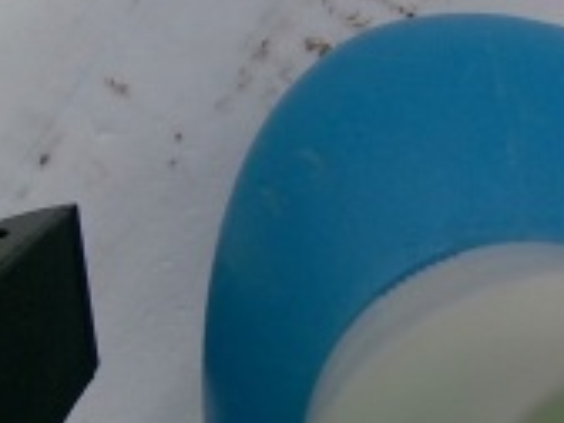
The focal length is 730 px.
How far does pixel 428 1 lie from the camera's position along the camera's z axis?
0.217 meters

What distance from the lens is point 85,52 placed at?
8.94 inches

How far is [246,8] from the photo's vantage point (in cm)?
22.2

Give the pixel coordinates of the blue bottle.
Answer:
[454, 152]

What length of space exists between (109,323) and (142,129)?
2.43 inches

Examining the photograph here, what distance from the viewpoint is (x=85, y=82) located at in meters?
0.228

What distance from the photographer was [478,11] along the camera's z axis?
21.6cm

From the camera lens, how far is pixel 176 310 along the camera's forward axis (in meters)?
0.232

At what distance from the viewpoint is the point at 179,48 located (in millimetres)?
225

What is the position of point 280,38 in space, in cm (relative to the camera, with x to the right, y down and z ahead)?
(0.0, -5.2, 22.2)

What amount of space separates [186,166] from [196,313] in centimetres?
4.6

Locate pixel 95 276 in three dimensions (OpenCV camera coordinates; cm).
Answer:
(-5.7, 2.0, 23.3)

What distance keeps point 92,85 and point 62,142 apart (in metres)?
0.020

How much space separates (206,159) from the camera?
0.227m
